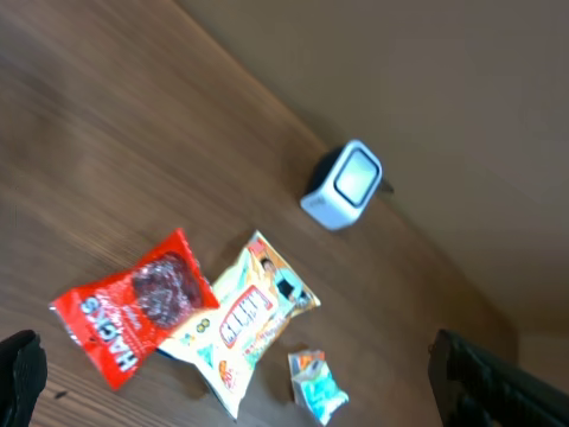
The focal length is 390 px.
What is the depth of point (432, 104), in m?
0.568
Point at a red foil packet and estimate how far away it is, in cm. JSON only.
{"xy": [122, 312], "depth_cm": 41.4}
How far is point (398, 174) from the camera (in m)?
0.714
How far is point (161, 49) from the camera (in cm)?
54.5
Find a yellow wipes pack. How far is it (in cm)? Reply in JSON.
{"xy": [222, 339], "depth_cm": 48.0}
